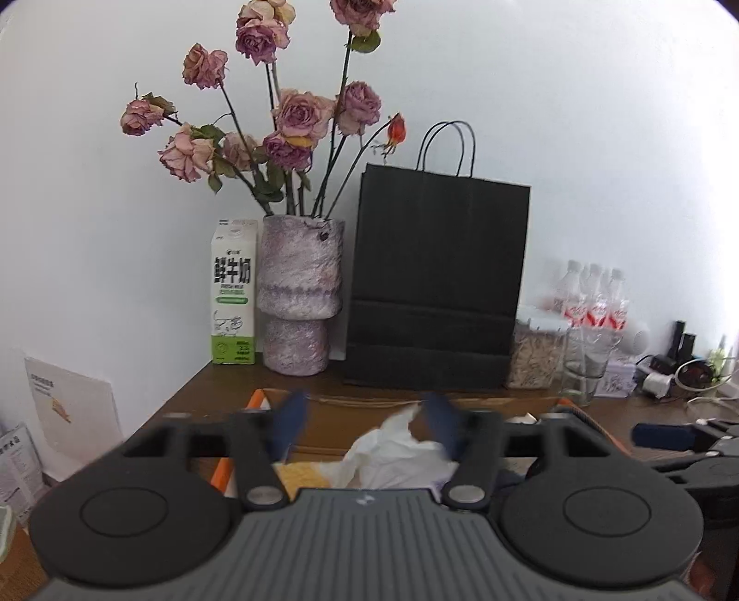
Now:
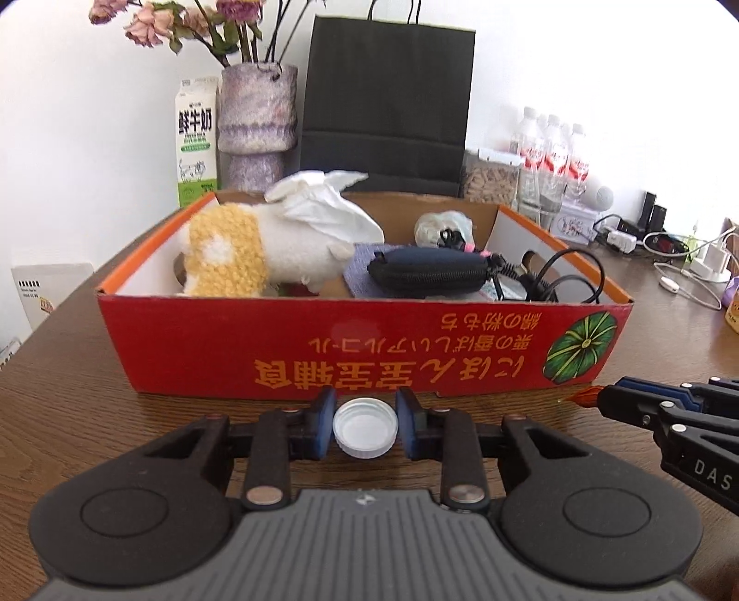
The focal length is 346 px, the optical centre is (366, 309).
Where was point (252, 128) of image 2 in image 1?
[297, 292]
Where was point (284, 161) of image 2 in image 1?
[328, 328]
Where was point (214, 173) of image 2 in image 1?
[251, 331]
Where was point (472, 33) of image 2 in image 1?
[527, 188]
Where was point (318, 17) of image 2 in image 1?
[369, 166]
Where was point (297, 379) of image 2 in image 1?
out of view
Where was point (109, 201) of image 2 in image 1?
[133, 327]
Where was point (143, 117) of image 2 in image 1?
[175, 247]
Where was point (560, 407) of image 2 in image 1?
out of view
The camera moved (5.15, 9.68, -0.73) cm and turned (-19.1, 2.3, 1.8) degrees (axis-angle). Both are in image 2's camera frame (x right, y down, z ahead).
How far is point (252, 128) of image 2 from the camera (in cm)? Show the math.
Same point in image 1: (297, 292)
Lens distortion: too large to triangulate
Depth by eye ≈ 45.2 cm
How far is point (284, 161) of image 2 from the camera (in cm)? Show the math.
Same point in image 1: (328, 328)
Lens distortion: too large to triangulate
Depth by eye ≈ 53.6 cm
